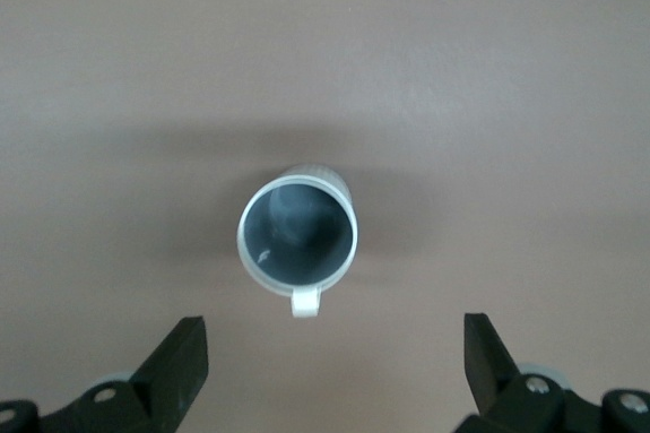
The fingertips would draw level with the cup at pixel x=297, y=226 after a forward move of 23.3 cm.
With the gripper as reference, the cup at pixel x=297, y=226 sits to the left.
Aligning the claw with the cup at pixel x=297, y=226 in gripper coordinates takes 4.8 cm to the left and 2.5 cm down.
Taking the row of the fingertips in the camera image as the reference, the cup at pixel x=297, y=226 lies above it.
